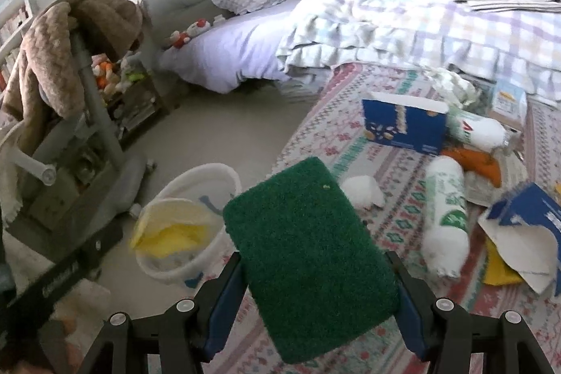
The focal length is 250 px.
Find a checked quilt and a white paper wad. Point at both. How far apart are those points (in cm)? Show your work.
Checked quilt: at (455, 24), depth ≈ 27.3 cm
White paper wad: at (362, 191), depth ≈ 22.2 cm
Offset in the image plane ≈ 30.8 cm
Depth offset = 27.3 − 22.2 = 5.1 cm
Straight-line distance = √(offset in the image plane² + depth offset²) = √(30.8² + 5.1²) = 31.2 cm
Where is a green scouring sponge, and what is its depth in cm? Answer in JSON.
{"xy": [310, 259], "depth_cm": 9.9}
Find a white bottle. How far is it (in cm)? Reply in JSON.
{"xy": [446, 223], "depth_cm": 16.4}
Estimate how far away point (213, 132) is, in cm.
104.0
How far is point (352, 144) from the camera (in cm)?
29.3
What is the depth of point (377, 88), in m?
0.368
